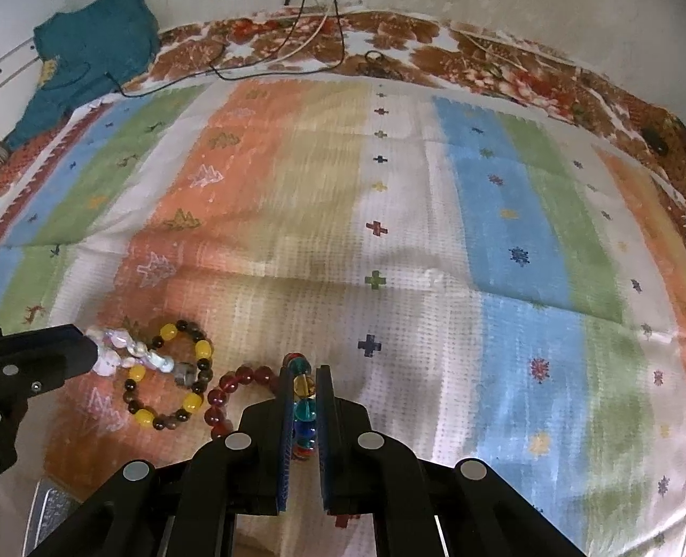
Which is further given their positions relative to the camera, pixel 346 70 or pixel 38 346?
pixel 346 70

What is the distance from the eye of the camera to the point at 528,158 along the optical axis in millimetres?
391

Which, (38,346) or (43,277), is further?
(43,277)

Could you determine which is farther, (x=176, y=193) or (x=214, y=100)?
(x=214, y=100)

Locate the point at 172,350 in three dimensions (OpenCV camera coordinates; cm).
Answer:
(-12.8, 5.4, 22.0)

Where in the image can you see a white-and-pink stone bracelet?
(130, 353)

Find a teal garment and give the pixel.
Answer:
(86, 53)

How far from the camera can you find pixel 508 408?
0.203 meters

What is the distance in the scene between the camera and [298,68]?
20.28 inches

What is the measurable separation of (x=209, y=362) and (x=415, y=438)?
153mm

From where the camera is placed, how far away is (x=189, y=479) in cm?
5.7

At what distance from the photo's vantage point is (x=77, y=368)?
0.103 m

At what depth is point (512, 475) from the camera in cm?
17.7

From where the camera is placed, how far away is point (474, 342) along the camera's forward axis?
22.8 cm

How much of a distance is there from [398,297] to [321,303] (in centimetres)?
5.9

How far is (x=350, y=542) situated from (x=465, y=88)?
2.176 feet

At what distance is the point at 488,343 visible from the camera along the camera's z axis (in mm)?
227

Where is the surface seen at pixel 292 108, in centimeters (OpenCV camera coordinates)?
(-6.5, -24.0, 41.5)

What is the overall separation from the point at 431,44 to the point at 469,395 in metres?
0.712
